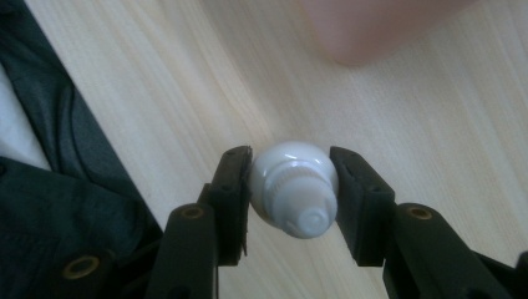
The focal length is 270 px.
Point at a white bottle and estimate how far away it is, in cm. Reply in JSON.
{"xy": [294, 175], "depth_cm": 8.1}
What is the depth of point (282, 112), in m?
0.16
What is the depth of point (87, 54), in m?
0.15
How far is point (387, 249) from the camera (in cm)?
7.2
